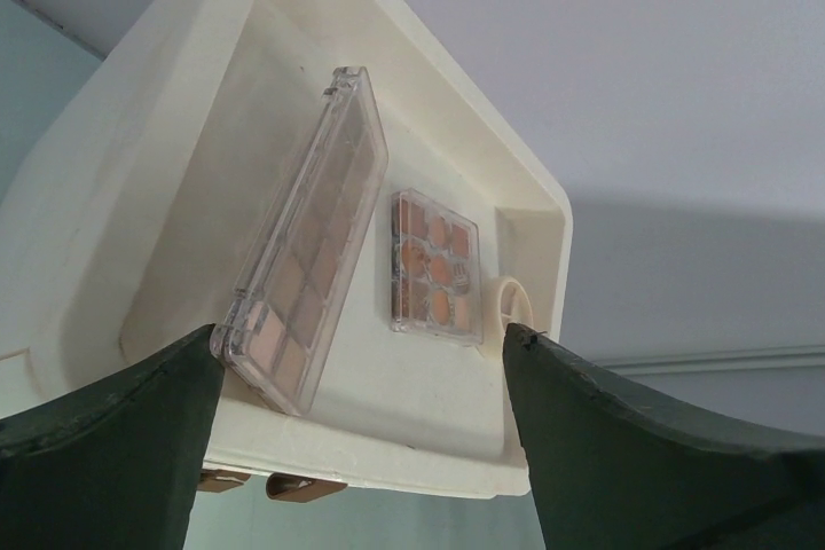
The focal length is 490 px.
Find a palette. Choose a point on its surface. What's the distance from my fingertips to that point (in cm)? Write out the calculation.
Where the fingertips would meet: pixel (363, 335), depth ≈ 14.9 cm
Palette: pixel (434, 235), depth ≈ 25.0 cm
Forward = object depth - fingertip depth = 25.0 - 14.9 = 10.1 cm
Right of the fingertips ≈ 3.5 cm
Down from the fingertips ≈ -3.9 cm
Distance = sqrt(forward^2 + right^2 + down^2) = sqrt(10.1^2 + 3.5^2 + (-3.9)^2) = 11.4 cm
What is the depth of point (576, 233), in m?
0.556
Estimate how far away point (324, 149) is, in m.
0.195
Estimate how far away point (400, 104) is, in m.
0.258
